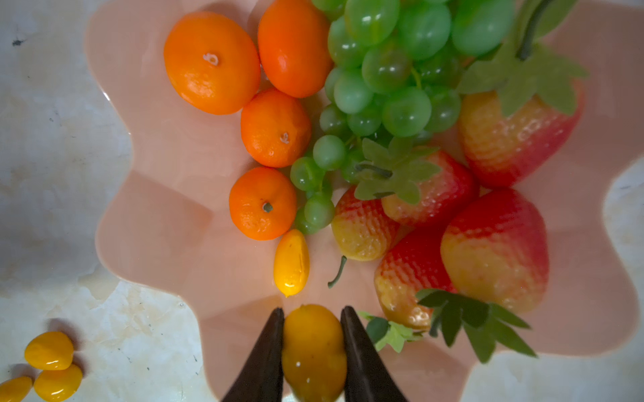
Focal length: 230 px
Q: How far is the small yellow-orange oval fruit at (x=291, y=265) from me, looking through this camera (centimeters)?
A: Approx. 14.1 centimeters
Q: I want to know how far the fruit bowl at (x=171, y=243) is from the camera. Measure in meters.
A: Approx. 0.136 meters
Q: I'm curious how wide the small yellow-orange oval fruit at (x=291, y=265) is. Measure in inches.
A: Approx. 0.9 inches
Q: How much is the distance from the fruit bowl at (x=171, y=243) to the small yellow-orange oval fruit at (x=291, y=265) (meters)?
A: Approx. 0.074 meters
